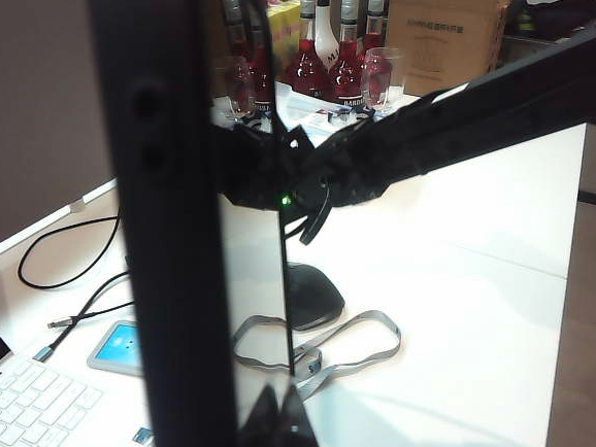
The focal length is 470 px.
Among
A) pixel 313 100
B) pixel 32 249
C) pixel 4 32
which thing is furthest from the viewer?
pixel 313 100

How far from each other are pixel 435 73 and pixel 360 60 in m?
0.337

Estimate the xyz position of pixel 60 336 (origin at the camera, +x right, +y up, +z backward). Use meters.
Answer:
(-0.269, -0.128, -0.540)

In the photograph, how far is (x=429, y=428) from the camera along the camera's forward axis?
0.451 metres

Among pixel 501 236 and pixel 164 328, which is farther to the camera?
pixel 501 236

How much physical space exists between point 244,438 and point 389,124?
310mm

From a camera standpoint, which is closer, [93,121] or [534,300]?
[534,300]

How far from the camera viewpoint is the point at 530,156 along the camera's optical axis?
3.022ft

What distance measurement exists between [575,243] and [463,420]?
1761 millimetres

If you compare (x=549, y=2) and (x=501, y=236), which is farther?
(x=549, y=2)

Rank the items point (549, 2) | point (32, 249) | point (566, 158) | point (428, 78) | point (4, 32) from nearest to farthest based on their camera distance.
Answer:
point (4, 32)
point (32, 249)
point (566, 158)
point (428, 78)
point (549, 2)

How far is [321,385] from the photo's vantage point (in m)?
0.490

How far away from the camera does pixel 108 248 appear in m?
0.677

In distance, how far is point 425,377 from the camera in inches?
19.61

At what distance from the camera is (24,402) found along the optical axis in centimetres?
46.7

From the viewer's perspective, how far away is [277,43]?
94.8 cm

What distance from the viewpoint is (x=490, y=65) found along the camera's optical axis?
1.131 meters

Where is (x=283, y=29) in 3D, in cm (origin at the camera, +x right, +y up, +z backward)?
(-3.0, 39.5, -94.8)

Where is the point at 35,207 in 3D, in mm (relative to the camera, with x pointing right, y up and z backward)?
(-376, 23, -683)

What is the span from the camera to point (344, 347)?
20.78 inches

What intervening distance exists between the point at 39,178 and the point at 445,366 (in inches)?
23.32

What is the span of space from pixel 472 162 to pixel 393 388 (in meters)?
0.558

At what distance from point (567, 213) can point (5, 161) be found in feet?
2.727
